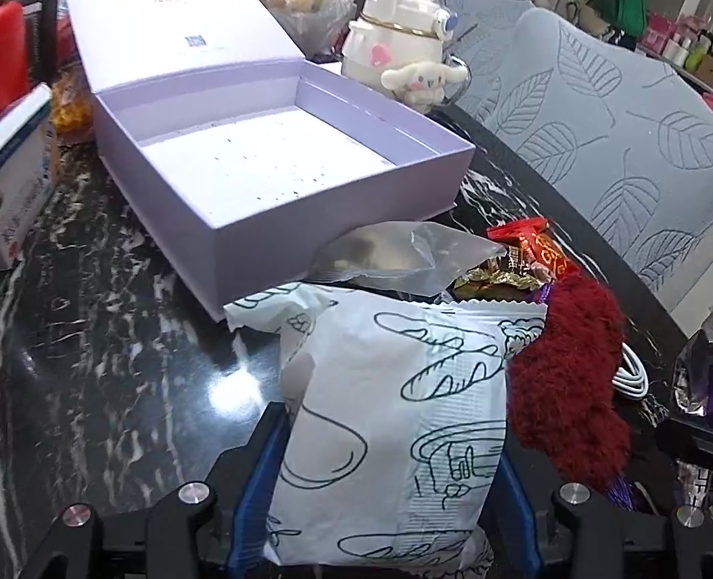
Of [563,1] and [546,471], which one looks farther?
[563,1]

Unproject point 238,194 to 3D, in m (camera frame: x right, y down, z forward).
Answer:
(-0.086, -0.069, 0.287)

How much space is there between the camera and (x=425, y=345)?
0.272 ft

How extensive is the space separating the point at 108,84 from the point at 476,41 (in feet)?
2.77

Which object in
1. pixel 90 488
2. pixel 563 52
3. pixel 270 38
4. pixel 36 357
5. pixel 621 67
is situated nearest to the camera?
pixel 90 488

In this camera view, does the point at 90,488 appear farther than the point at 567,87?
No

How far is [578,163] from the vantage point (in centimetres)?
49.3

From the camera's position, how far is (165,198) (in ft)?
0.66

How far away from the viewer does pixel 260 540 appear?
75mm

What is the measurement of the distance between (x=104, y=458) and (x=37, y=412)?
45mm

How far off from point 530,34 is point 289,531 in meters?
0.69

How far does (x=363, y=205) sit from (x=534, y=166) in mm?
412

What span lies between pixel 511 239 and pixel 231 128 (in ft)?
0.88

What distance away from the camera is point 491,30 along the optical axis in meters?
0.80

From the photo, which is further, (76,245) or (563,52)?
(563,52)

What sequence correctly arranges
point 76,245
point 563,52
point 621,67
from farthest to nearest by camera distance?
point 563,52
point 621,67
point 76,245

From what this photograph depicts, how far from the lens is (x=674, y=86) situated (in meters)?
0.41

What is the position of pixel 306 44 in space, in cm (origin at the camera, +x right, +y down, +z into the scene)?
(-7.7, -36.1, 53.3)

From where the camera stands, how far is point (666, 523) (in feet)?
0.19

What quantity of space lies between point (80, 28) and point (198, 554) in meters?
0.43

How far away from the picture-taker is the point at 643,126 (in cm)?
42.7

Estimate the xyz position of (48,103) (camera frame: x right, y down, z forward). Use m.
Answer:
(-0.230, -0.139, 0.222)

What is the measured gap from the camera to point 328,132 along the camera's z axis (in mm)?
386
